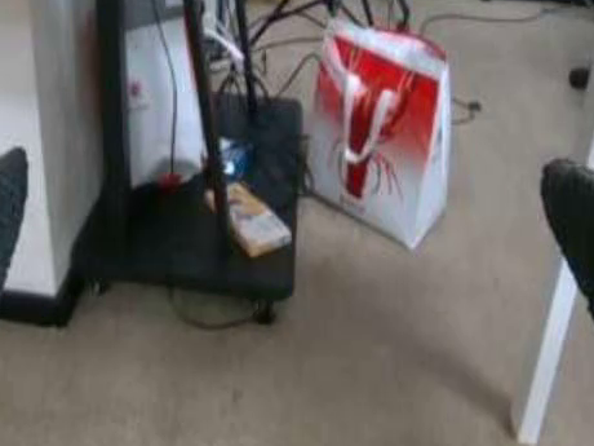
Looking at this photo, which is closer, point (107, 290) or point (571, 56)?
point (107, 290)

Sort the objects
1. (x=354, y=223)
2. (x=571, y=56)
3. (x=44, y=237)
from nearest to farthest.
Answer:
(x=44, y=237) → (x=354, y=223) → (x=571, y=56)

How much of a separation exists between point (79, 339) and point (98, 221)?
0.188m

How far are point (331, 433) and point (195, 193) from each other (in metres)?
0.489

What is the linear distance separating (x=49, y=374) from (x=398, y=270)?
0.699 m

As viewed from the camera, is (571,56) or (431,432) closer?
(431,432)

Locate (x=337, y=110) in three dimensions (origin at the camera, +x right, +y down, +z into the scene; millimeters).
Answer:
(90, -196, 1451)

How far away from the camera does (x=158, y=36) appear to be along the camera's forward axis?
45.48 inches

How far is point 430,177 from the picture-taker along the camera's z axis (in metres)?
1.392

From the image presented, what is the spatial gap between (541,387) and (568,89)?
1238 mm

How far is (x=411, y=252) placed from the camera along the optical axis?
138.4 centimetres

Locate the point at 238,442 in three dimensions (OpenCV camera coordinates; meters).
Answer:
(-0.094, 0.254, 0.997)

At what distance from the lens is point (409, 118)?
4.427ft

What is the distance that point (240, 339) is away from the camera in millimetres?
1154

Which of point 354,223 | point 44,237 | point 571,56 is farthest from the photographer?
point 571,56

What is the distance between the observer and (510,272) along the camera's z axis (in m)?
1.359

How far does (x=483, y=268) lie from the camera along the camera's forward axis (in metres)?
1.359

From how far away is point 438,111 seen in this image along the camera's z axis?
1318 mm

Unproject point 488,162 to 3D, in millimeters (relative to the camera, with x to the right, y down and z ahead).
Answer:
(489, -122, 1677)

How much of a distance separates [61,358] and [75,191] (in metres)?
0.228

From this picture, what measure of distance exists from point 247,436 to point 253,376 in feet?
0.346

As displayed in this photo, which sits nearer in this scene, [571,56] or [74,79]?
[74,79]

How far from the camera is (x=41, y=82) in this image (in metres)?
0.953
